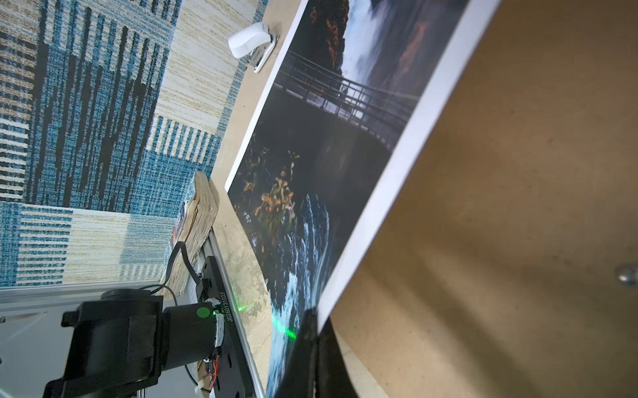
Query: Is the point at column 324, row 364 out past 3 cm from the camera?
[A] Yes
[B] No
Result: A
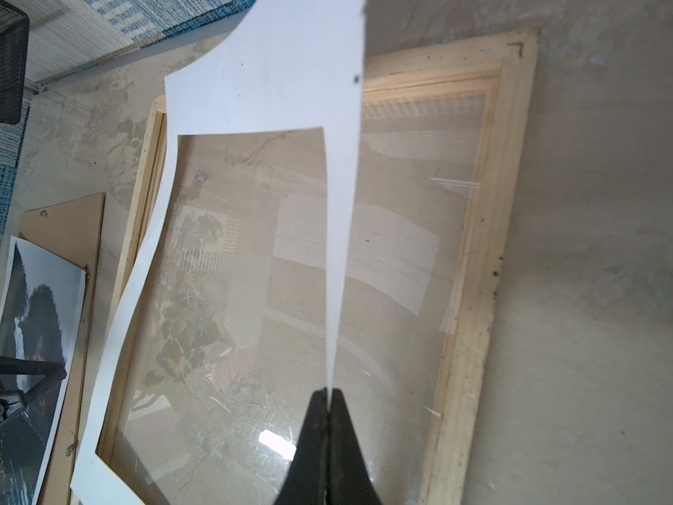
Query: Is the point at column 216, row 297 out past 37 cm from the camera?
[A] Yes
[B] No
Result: B
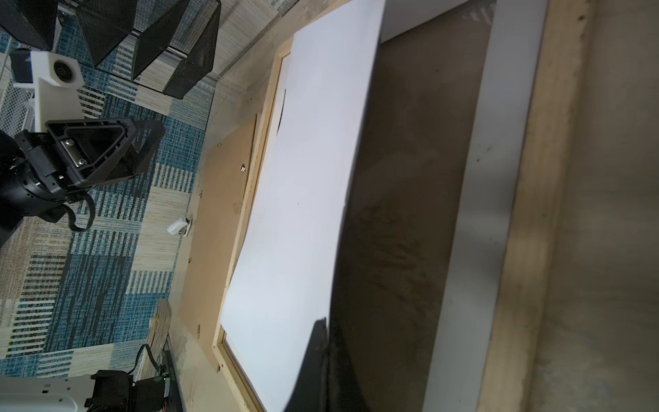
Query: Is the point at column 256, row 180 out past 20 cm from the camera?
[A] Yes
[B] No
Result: A
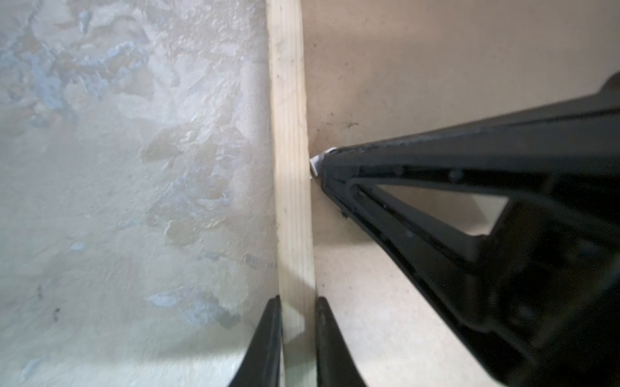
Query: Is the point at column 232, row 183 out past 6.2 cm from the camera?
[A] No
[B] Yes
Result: B
